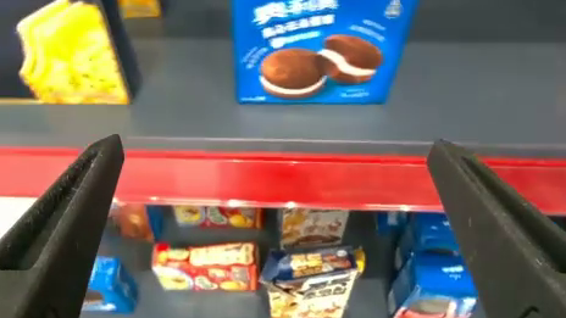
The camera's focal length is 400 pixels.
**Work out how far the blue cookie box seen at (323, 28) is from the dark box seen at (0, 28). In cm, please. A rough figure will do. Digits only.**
20

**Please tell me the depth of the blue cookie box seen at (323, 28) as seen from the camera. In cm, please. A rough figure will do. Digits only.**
25

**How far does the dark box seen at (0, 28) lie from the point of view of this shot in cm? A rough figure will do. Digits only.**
24

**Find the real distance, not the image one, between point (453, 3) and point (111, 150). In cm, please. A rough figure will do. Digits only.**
38

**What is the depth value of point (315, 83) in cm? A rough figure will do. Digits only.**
28

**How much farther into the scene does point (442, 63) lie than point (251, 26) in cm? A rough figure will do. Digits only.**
9

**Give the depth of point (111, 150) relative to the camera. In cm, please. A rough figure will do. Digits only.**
11

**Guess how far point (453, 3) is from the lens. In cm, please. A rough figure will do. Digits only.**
40

